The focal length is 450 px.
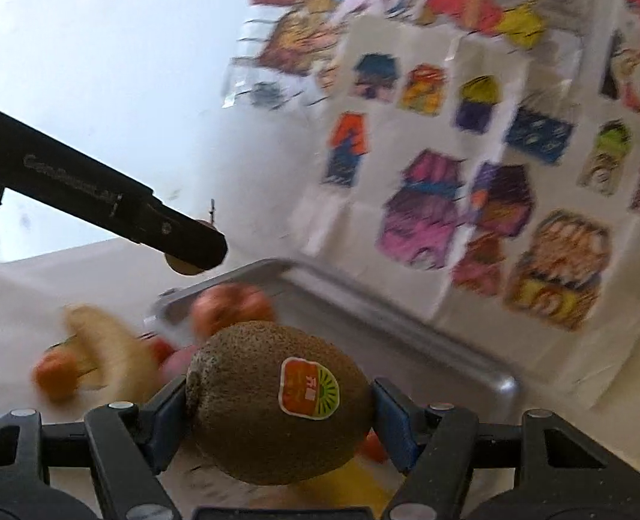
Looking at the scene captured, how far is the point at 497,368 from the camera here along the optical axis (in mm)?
400

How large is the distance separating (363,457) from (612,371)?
0.855ft

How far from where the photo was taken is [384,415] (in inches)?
4.59

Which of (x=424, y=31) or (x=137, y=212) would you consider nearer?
(x=137, y=212)

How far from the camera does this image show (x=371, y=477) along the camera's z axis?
0.24 metres

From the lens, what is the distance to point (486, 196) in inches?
15.12

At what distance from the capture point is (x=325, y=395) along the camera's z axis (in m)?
0.12

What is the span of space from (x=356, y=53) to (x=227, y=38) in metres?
0.18

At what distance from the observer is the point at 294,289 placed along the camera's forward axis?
0.48 metres

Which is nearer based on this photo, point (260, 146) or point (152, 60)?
point (260, 146)

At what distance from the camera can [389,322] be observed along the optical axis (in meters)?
0.45

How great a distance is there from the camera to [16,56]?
0.83m

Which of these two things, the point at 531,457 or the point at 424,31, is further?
the point at 424,31

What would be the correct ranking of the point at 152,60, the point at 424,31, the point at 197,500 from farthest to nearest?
the point at 152,60
the point at 424,31
the point at 197,500

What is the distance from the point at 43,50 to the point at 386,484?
100.0cm

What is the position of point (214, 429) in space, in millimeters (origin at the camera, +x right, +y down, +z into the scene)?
(-28, 46, 113)

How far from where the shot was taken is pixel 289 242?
1.608ft

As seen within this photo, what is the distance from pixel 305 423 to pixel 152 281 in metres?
0.36

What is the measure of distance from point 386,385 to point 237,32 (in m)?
0.50

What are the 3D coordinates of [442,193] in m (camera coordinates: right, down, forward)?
(0.115, -0.063, 0.410)

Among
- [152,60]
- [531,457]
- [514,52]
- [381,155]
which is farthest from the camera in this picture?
[152,60]

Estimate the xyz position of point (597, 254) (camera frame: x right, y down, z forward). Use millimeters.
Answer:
(247, -8, 345)

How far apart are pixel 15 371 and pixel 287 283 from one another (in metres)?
0.30
